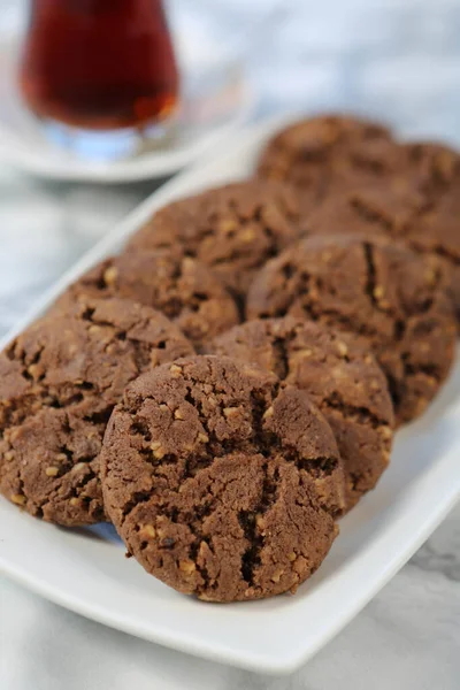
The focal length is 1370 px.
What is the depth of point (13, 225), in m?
0.487
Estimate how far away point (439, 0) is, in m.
0.630
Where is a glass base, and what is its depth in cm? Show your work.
Pixel: (109, 140)
Opposite edges: (48, 140), (174, 138)
Apparent span = sqrt((174 - 48)^2 + (140 - 138)^2) = 126 px
Real span ≈ 4.5 cm
Distance from the camera = focal length * real span / apparent span = 1370 * 4.5 / 126 = 48.9 cm
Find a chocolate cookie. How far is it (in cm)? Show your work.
Pixel: (221, 478)
Opposite edges: (133, 382), (306, 577)
Apparent span = sqrt((306 - 133)^2 + (577 - 382)^2) = 261 px
Real span ≈ 6.4 cm
Distance from the camera = focal length * real span / apparent span = 1370 * 6.4 / 261 = 33.6 cm
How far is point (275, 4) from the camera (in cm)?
63.3
